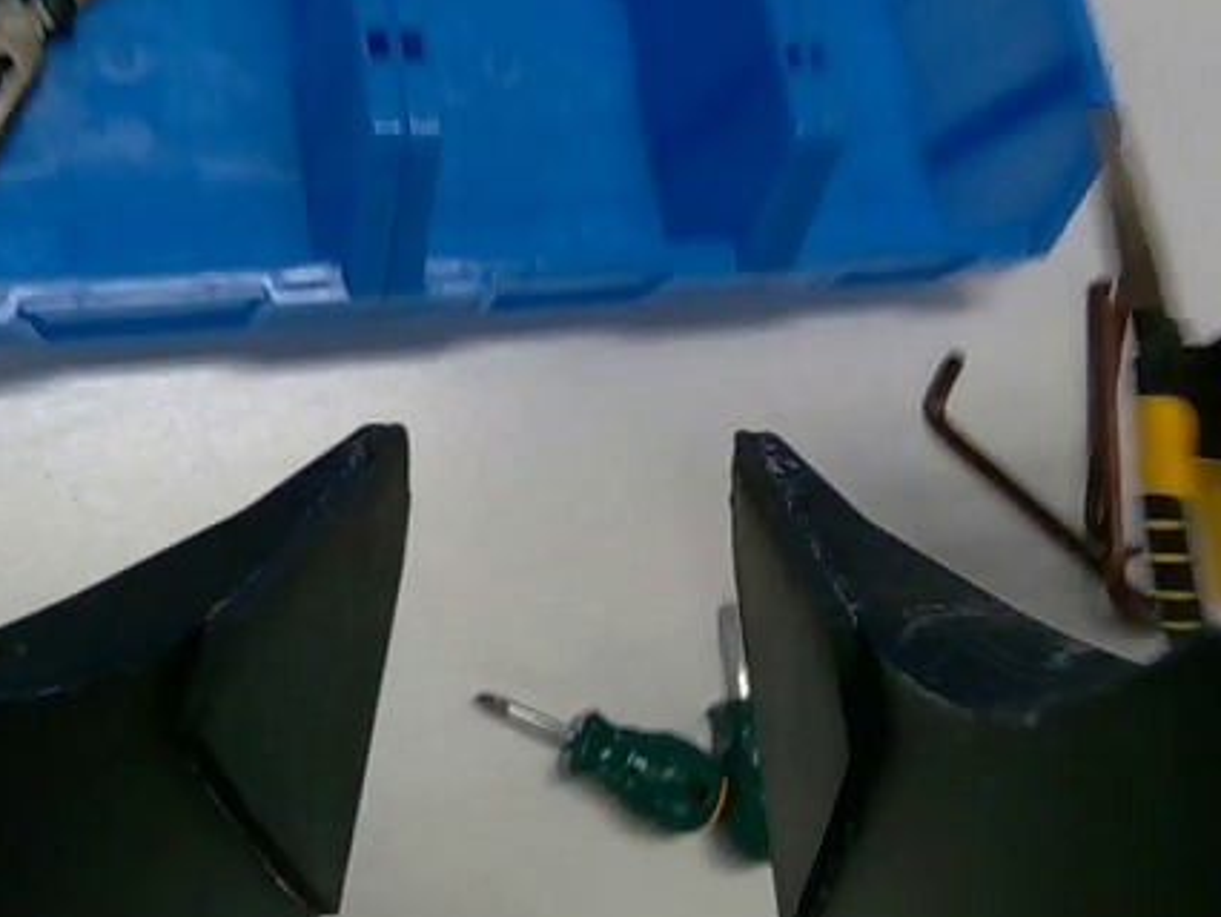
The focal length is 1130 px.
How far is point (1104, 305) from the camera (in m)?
0.586
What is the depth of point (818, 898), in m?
0.089
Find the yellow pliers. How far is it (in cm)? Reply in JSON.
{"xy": [27, 15], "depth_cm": 40.2}
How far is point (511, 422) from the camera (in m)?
0.450
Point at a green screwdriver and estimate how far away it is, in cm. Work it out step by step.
Position in the image: (663, 778)
Opposite edges: (491, 694), (725, 810)
Size in the image = sqrt((725 - 491)**2 + (810 - 694)**2) = 261 px
Actual size ~ 9.6 cm
Distance = focal length * actual size / size in the image = 1130 * 9.6 / 261 = 41.6 cm
